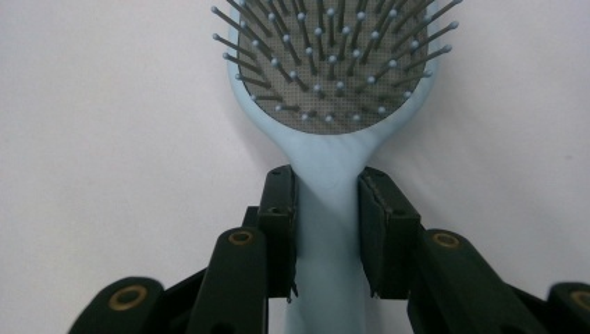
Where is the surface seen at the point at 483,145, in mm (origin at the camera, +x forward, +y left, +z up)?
(112, -70, 8)

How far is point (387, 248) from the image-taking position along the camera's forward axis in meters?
0.068

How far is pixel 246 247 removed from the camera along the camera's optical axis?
0.209 ft

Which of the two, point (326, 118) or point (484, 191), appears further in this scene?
point (484, 191)

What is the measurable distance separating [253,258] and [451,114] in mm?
95

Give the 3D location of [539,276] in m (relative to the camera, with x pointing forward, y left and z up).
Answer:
(0.104, -0.085, -0.038)

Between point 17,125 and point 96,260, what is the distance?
74mm

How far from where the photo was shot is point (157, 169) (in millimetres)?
126

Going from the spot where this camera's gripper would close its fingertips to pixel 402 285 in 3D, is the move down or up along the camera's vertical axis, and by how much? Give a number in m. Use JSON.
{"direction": "down", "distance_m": 0.021}

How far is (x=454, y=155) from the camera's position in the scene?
0.370 ft

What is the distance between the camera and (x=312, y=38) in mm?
77

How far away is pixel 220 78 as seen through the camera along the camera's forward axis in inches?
5.00

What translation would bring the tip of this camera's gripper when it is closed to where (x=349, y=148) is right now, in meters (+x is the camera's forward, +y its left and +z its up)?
(-0.031, -0.006, 0.012)

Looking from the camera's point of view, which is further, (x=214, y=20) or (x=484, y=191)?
(x=214, y=20)

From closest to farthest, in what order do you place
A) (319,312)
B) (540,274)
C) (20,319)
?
(319,312) < (540,274) < (20,319)

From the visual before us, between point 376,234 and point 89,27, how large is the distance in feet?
0.505

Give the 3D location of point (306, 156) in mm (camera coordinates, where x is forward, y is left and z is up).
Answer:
(82, -3, 3)

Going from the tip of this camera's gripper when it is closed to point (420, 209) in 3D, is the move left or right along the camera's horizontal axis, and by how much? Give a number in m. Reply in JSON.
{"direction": "right", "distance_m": 0.038}

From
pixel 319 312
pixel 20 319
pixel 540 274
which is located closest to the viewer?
pixel 319 312

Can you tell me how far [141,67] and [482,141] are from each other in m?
0.143

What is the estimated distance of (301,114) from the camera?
81 millimetres

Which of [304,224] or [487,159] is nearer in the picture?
[304,224]

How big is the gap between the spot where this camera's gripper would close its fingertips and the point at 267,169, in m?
0.022

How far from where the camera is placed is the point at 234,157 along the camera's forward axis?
122 mm

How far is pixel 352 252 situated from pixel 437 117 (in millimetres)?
66

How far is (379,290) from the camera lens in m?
0.070
